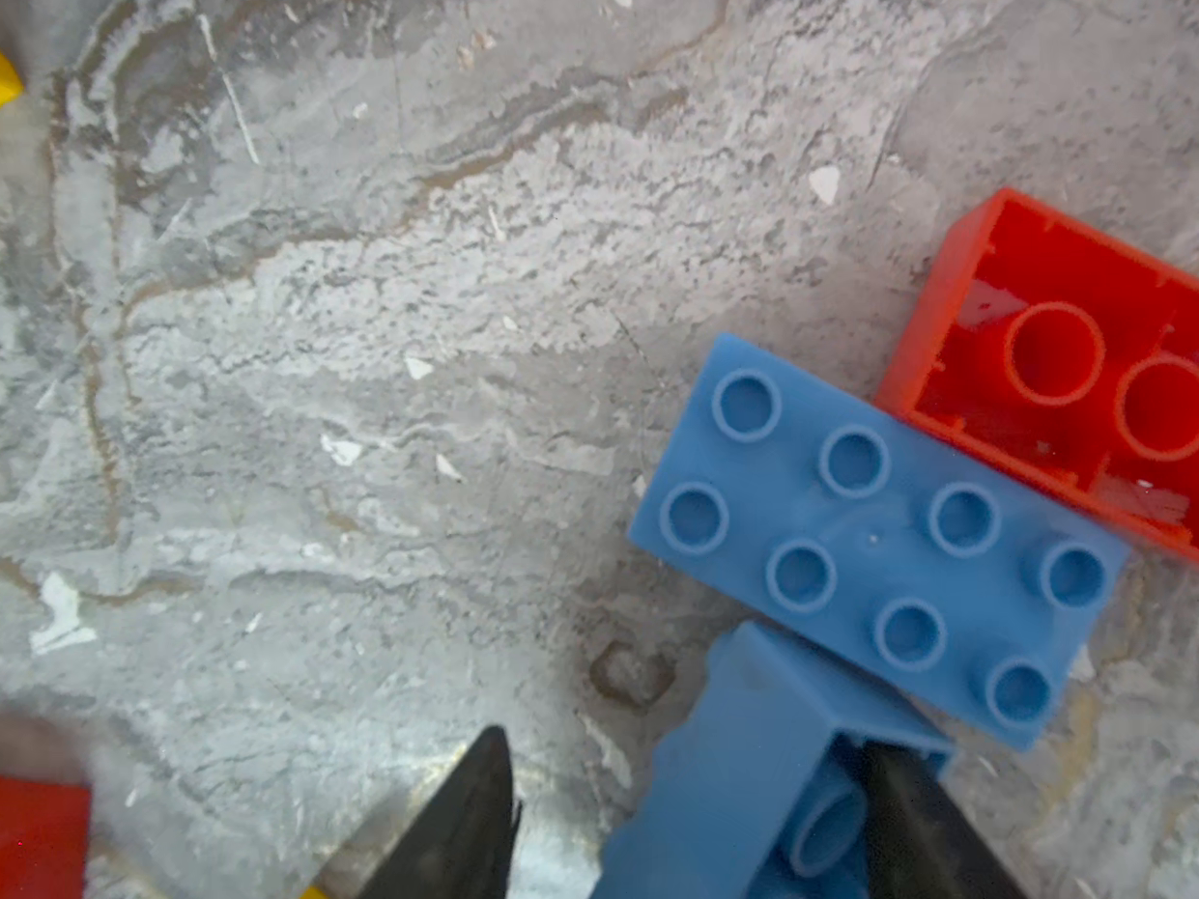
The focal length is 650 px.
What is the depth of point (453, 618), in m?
0.11
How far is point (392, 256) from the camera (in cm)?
11.4
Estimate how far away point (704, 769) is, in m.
0.08
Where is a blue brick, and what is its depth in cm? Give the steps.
Pixel: (810, 505)
Endpoints: (673, 437), (1080, 647)
Size in pixels = √((1080 − 673)² + (647 − 437)²) = 458 px
Real size ≈ 6.2 cm
Distance = focal length × real size ÷ size in pixels = 650 × 6.2 ÷ 458 = 8.8 cm
